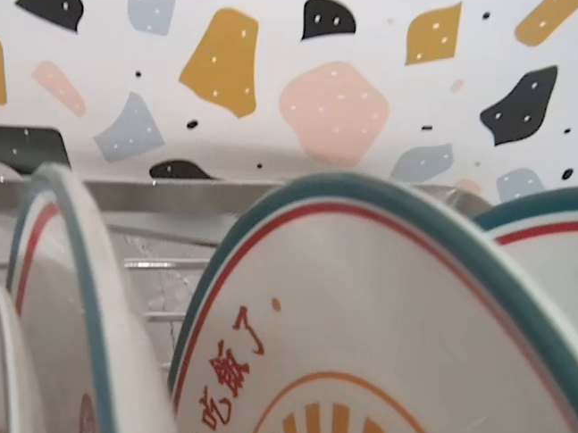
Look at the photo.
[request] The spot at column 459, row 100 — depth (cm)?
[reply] The camera is 33.7cm from the spot at column 459, row 100.
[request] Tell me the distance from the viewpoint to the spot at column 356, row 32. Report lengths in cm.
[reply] Depth: 30.8cm.
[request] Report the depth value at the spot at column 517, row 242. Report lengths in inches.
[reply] Maybe 6.3in.
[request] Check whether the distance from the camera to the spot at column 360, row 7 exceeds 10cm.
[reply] yes
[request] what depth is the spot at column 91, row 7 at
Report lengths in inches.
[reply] I'd estimate 11.4in.
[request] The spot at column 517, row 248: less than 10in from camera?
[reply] yes
